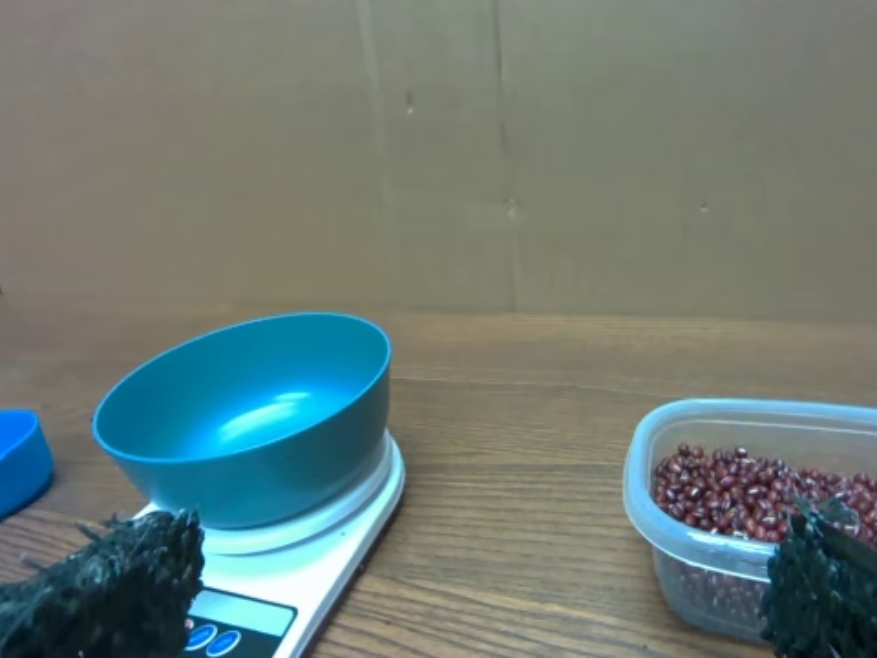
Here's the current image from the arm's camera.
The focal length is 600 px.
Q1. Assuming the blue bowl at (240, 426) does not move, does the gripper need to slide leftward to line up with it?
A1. yes

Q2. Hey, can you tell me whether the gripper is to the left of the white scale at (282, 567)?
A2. no

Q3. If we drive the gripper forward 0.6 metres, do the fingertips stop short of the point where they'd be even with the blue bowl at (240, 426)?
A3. no

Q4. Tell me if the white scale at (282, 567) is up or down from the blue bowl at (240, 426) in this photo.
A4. down

